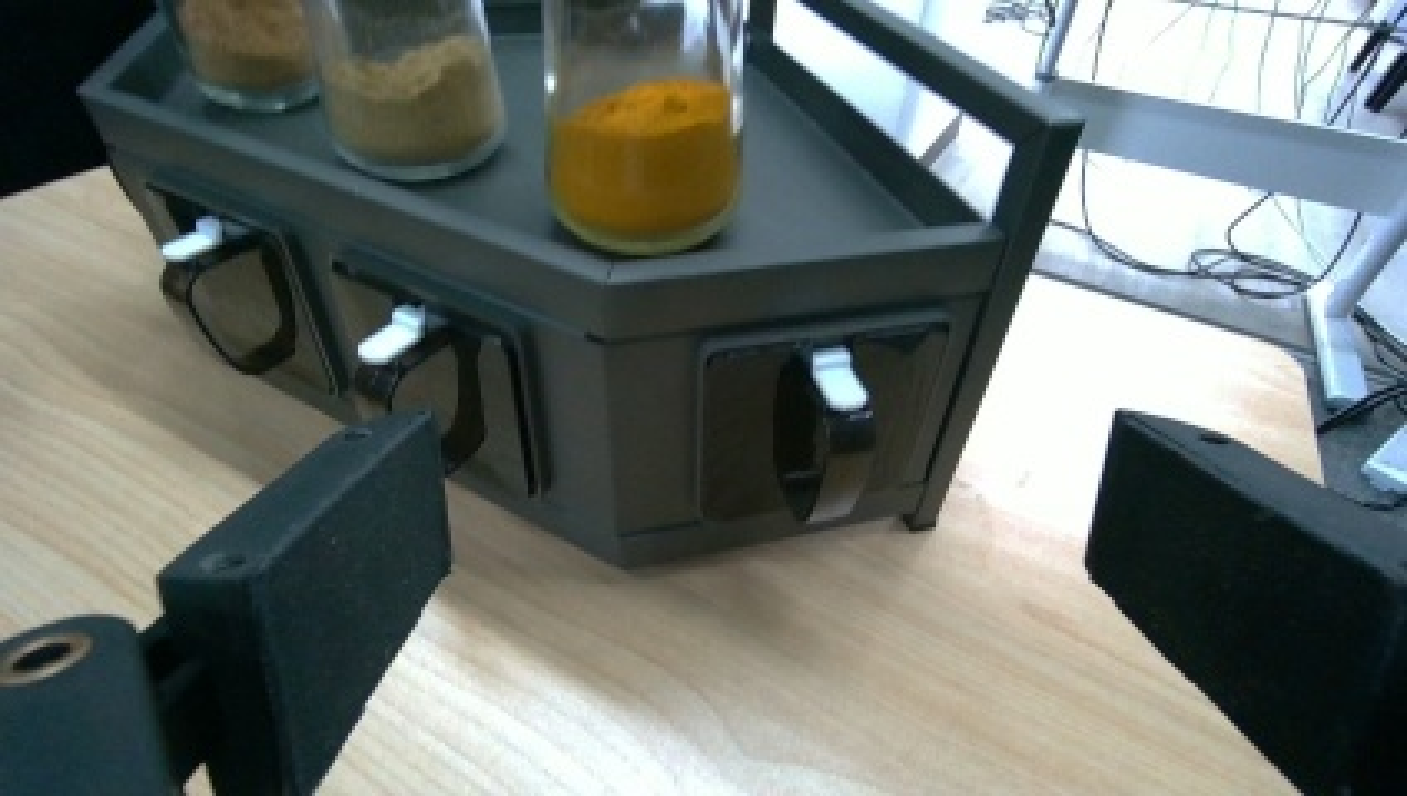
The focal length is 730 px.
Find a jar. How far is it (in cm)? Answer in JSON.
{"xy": [642, 54], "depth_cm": 17.8}
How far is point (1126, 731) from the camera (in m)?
0.21
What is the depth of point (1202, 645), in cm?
7.9
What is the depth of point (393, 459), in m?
0.08
